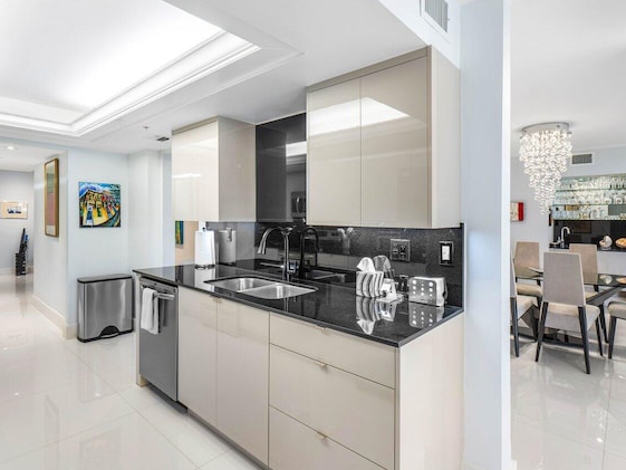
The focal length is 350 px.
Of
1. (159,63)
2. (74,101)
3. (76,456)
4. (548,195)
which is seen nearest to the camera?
(76,456)

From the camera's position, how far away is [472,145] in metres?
1.83

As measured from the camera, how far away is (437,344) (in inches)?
64.2

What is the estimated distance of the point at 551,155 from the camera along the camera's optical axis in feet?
13.7

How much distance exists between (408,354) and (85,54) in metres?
2.79

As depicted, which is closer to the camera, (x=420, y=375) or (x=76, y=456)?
(x=420, y=375)

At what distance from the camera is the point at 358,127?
192 centimetres

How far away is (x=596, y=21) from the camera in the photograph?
2.10 meters

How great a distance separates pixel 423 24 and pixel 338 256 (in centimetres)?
146

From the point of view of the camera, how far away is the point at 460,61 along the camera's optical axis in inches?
73.4

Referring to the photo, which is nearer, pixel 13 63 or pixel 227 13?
pixel 227 13

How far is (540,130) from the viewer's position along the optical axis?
4.27 meters

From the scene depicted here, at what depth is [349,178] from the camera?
1.97 meters

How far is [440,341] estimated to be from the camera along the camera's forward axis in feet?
5.42

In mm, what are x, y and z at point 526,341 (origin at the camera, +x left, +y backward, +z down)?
(-2484, -3997, 1234)

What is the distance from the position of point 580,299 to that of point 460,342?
7.27 feet

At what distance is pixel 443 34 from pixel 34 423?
348 cm

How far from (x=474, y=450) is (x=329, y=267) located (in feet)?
4.46

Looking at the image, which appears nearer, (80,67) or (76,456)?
(76,456)

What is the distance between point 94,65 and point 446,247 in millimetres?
2763

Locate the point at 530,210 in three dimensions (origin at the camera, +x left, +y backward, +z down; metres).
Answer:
(-3.97, -6.26, -0.45)

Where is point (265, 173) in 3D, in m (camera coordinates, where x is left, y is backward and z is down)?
(0.41, -3.02, -0.52)

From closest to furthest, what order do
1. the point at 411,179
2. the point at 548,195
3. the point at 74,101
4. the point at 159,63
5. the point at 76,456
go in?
the point at 411,179, the point at 76,456, the point at 159,63, the point at 74,101, the point at 548,195
